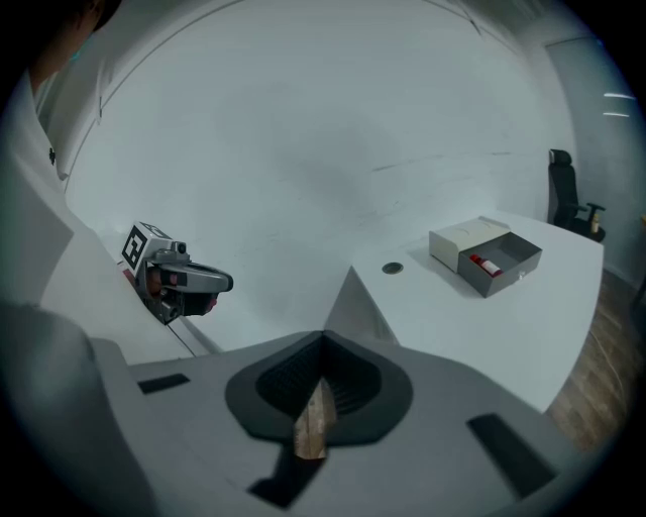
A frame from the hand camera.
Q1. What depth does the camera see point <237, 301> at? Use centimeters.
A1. 56.9

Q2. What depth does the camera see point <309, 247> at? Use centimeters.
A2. 52.3

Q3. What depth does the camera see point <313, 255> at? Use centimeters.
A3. 53.5

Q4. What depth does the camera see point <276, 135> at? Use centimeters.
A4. 38.2

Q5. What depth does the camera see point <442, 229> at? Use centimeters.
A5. 41.3

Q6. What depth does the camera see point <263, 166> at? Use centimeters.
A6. 41.1

